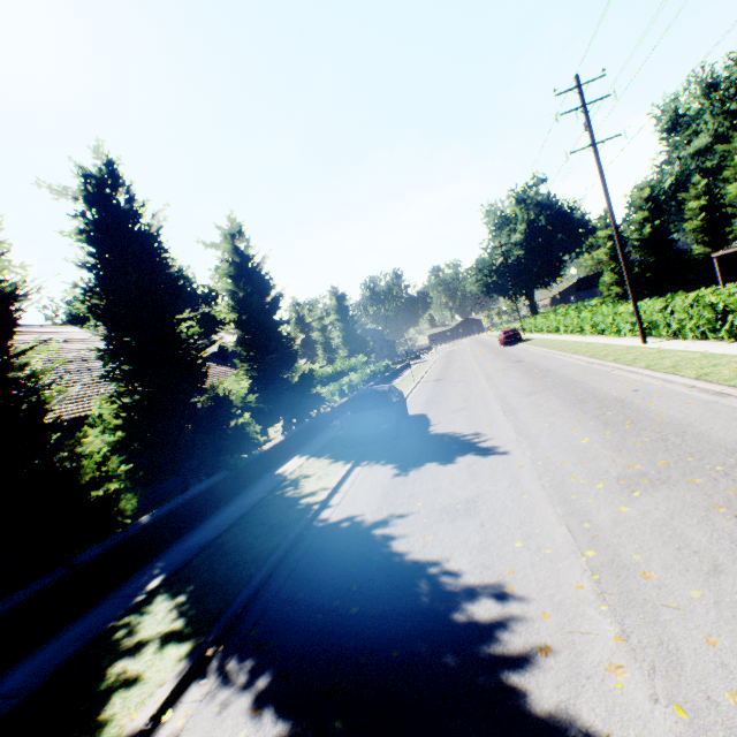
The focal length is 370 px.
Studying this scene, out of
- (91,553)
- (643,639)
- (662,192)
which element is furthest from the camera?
(662,192)

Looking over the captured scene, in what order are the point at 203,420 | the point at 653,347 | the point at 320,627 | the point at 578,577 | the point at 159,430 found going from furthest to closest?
the point at 653,347 → the point at 203,420 → the point at 159,430 → the point at 320,627 → the point at 578,577

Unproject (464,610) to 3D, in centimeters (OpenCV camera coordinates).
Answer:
(102, 257, 391)

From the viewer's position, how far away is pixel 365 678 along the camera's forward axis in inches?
135

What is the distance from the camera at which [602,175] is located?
52.3 ft

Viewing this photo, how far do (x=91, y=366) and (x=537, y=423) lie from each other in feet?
50.9

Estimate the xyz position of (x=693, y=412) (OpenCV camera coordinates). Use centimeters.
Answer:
(659, 90, 746)

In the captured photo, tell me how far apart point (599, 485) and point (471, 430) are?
5.07m

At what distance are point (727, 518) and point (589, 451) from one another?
280 cm

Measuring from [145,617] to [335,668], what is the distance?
3433mm

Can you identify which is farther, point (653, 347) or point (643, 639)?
point (653, 347)

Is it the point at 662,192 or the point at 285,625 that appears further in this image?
the point at 662,192

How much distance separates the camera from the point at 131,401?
10633 mm

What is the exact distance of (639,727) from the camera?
2463 mm

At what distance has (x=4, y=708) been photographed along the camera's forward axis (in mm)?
4266

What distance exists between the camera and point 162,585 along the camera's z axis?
6.20 metres

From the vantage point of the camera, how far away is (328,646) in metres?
3.96

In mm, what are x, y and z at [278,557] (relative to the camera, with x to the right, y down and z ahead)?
(-1490, 3123, 6074)

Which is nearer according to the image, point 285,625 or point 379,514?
point 285,625

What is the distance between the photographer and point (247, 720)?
3.36m

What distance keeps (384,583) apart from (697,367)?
10.8 m

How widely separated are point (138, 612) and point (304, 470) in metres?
5.73

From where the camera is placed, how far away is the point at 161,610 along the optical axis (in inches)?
213
